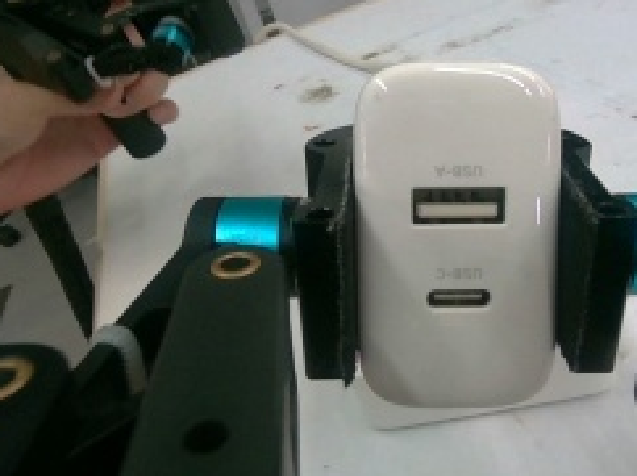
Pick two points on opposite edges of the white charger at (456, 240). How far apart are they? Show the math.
Physical span ≈ 5.6 cm
Opposite edges: (456, 64), (456, 406)
Span in the image = 406 − 64 = 342 px
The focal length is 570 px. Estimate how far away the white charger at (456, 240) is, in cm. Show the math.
Distance from the camera = focal length × physical span / span in the image = 570 × 5.6 / 342 = 9.3 cm
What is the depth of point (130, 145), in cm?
32.1
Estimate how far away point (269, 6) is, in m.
1.777
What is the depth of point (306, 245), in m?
0.082
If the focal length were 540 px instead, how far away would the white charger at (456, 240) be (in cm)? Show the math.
Distance from the camera = focal length × physical span / span in the image = 540 × 5.6 / 342 = 8.8 cm
